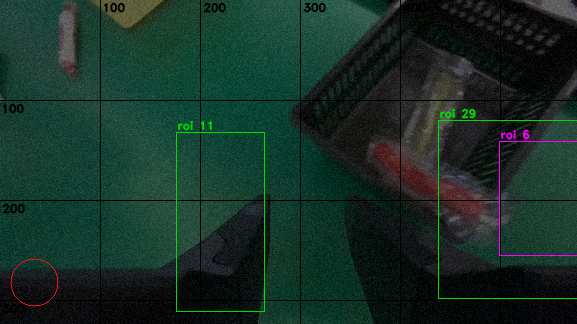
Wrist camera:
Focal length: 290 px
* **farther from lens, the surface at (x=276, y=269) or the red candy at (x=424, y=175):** The surface at (x=276, y=269)
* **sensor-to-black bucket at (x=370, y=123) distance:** 216 mm
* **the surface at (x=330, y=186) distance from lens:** 207 mm
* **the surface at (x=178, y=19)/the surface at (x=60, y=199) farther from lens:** The surface at (x=178, y=19)
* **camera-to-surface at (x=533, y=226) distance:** 183 mm
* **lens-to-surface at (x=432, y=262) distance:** 61 mm
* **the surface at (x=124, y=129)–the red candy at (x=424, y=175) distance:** 230 mm
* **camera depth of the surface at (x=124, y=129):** 244 mm
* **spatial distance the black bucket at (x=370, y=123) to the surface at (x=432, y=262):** 166 mm
